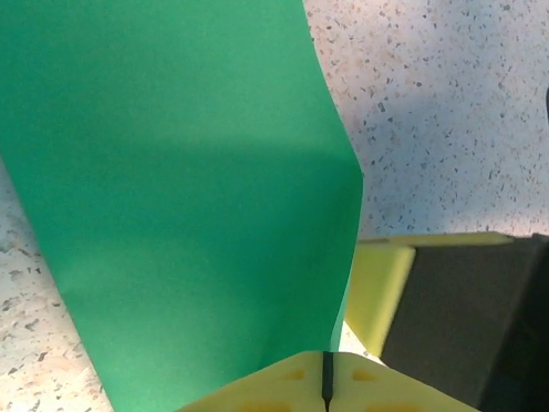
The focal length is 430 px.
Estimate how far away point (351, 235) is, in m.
0.185
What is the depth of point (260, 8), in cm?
14.9
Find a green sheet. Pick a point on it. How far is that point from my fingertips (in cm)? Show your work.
Where the fingertips would meet: at (329, 375), depth ≈ 9.3 cm
Green sheet: at (152, 95), depth ≈ 12.9 cm
Forward = object depth − fingertip depth = 12.9 − 9.3 = 3.6 cm
Right of the fingertips ≈ -5.3 cm
Down from the fingertips ≈ -7.1 cm
Straight-line distance = √(forward² + right² + down²) = √(3.6² + (-5.3)² + (-7.1)²) = 9.6 cm
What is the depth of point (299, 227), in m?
0.169
